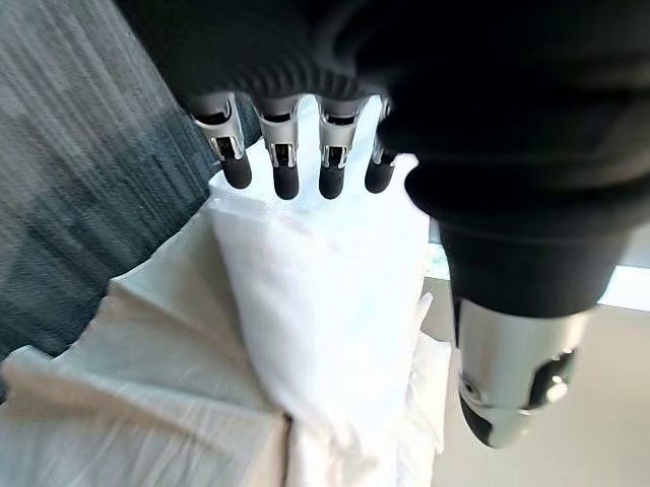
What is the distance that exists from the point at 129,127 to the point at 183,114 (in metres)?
0.135

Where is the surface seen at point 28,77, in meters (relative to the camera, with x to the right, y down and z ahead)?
(-0.460, -0.281, 0.476)

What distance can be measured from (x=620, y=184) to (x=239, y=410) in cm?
32.3

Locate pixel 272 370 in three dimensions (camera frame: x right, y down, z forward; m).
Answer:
(-0.055, 0.103, 0.298)

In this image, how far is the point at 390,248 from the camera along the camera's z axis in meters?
0.423

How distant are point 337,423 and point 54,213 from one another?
1.968ft

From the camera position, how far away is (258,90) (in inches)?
2.94

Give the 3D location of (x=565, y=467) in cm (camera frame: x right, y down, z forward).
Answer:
(71.6, 63.2, 96.8)

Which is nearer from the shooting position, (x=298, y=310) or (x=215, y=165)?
(x=298, y=310)

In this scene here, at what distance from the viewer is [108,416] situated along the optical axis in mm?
306

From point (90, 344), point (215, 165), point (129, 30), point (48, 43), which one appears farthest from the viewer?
point (215, 165)

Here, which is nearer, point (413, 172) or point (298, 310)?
point (413, 172)

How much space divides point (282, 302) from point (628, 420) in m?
1.305

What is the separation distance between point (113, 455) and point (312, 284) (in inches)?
9.48

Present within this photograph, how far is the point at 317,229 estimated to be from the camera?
13.44 inches

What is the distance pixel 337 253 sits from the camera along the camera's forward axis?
34.4cm

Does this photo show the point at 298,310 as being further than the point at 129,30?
No

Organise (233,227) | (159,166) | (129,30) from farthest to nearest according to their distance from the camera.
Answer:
(159,166), (129,30), (233,227)

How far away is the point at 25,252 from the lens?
0.532m

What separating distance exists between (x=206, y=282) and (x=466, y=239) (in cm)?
37.9

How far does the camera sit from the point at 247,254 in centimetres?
31.7

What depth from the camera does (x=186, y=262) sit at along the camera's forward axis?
423mm

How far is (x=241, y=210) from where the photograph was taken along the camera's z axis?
32.8 centimetres
